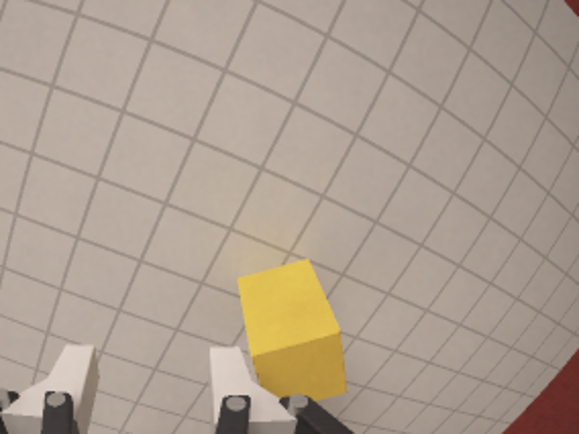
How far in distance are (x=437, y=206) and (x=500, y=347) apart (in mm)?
103

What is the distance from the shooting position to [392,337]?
19.4 centimetres

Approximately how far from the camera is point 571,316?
22.2 centimetres

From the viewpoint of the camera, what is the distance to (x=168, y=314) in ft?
0.54

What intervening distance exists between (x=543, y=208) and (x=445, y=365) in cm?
9.1

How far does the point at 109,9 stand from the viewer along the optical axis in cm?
11.6

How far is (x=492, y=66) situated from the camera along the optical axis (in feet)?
0.49

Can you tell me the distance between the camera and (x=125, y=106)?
129 millimetres

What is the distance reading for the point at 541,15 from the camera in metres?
0.14

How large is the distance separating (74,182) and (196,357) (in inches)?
3.53

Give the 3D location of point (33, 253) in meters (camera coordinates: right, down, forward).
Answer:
(-0.093, 0.013, 0.142)

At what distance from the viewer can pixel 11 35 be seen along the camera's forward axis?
110 millimetres

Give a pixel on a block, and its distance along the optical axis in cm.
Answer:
[292,333], 13.1 cm

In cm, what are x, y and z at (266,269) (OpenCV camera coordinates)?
(-0.9, 2.0, 16.5)
